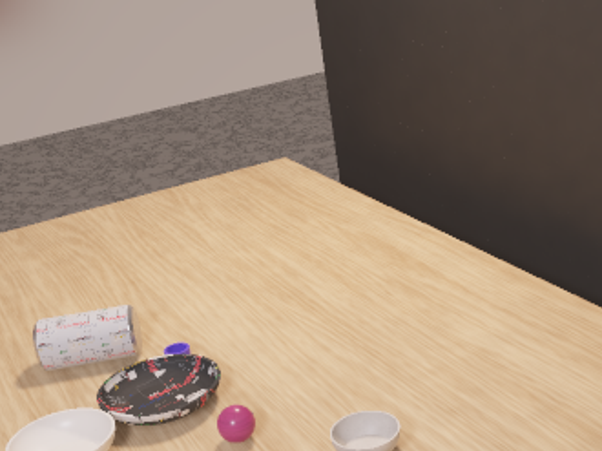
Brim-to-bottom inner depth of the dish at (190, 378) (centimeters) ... 2.4 centimetres
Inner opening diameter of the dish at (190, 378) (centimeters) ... 13.3 centimetres
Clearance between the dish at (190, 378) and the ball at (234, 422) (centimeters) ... 4.7 centimetres
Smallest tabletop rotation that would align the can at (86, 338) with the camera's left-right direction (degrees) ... 5°
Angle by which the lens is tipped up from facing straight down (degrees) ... 70°
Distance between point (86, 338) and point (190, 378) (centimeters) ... 15.0 centimetres
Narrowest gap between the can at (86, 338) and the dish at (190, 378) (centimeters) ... 5.0 centimetres
